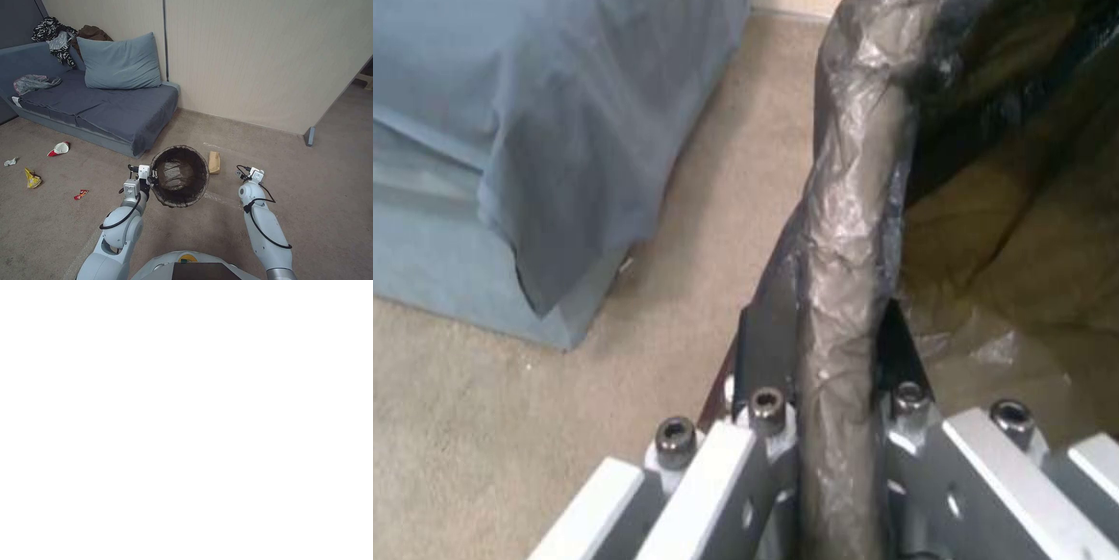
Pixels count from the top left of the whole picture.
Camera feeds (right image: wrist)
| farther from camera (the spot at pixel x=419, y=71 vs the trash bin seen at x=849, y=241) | The spot at pixel x=419, y=71 |
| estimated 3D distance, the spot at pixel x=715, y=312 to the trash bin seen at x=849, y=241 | 51.8 cm |
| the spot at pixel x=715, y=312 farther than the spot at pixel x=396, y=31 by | 25.9 cm |
